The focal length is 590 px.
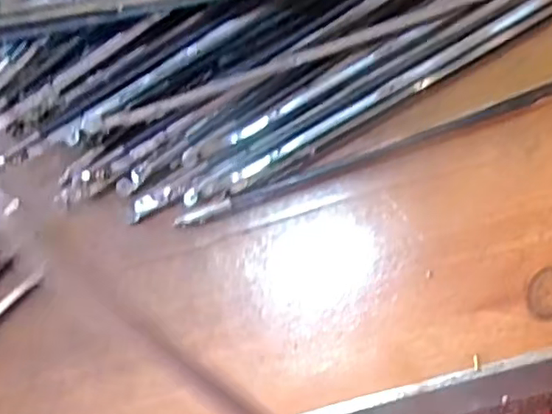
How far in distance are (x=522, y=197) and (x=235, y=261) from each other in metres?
0.125

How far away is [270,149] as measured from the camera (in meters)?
0.258

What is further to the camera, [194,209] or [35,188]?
[35,188]

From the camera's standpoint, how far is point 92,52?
0.271 metres

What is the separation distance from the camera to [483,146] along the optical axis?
0.234 m

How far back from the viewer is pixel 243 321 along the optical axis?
25.4 centimetres

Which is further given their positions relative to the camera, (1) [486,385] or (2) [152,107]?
(2) [152,107]

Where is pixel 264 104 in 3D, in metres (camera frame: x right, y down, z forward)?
(-0.003, -0.043, 0.260)

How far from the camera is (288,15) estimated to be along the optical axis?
0.843ft

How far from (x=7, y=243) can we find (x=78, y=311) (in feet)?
0.156

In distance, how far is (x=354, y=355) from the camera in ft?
0.774

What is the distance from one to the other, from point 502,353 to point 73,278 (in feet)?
0.621

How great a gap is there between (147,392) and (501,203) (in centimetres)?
17.1

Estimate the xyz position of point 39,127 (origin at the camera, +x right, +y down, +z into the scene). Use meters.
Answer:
(-0.096, -0.032, 0.278)

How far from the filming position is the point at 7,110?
277 mm

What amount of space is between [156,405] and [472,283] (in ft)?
0.475

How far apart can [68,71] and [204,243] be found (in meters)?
0.089

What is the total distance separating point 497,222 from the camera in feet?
0.738

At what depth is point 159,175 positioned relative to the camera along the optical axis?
271 millimetres

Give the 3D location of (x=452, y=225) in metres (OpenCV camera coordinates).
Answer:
(0.072, 0.008, 0.231)

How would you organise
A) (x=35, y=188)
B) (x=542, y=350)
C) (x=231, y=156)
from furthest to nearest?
(x=35, y=188) > (x=231, y=156) > (x=542, y=350)

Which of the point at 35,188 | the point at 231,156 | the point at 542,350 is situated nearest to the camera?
the point at 542,350

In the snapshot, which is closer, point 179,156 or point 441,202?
point 441,202
